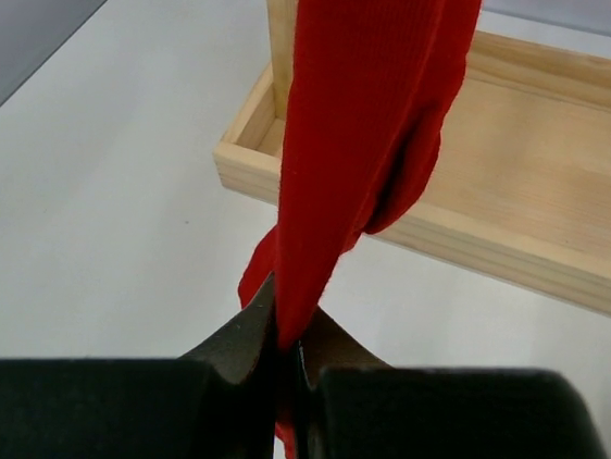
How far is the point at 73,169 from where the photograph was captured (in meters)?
0.413

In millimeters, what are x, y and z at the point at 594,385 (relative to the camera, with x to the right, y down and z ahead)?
(208, 113, 312)

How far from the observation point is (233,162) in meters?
0.356

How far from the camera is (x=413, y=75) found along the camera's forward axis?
6.2cm

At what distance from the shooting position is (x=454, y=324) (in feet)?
1.098

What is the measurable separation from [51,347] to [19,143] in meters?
0.232

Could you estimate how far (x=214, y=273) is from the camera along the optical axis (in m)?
0.358

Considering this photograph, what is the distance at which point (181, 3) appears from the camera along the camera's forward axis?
540 mm

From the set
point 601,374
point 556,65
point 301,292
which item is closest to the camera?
point 301,292

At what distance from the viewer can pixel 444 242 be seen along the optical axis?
337 mm

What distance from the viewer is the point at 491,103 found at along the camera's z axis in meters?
0.440

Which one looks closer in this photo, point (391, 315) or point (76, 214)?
point (391, 315)

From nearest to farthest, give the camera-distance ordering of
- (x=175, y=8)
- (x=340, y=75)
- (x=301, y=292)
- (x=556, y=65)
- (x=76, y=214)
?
(x=340, y=75) < (x=301, y=292) < (x=76, y=214) < (x=556, y=65) < (x=175, y=8)

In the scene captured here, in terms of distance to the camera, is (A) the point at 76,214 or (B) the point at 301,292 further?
(A) the point at 76,214

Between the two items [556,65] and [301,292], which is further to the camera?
[556,65]

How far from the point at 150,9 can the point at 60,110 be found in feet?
0.620

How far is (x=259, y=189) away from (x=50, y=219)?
197 mm

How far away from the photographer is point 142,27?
1.700 feet

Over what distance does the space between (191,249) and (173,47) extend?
0.903ft

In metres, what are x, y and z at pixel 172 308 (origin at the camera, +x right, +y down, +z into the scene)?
(-0.108, 0.064, 0.343)

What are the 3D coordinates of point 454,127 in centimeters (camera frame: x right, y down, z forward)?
(14.9, -10.2, 42.5)

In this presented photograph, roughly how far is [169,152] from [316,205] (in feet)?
1.242

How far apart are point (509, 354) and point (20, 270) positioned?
0.407 metres
